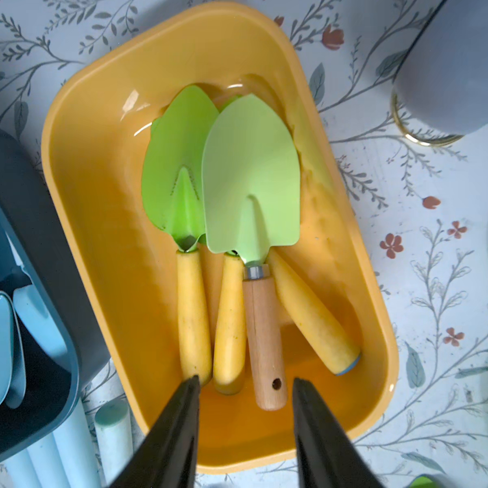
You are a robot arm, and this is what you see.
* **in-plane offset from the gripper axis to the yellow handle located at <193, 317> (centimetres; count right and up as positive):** (-4.1, -4.8)
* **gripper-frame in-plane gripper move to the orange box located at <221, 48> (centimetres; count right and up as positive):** (-1.9, 11.2)
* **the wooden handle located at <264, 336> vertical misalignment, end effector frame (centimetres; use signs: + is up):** -4.4
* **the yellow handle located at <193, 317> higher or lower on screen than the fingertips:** higher
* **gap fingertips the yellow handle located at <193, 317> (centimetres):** 11.1
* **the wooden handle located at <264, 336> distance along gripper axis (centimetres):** 7.1
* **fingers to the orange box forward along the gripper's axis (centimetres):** 14.2
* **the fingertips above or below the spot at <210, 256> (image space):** below
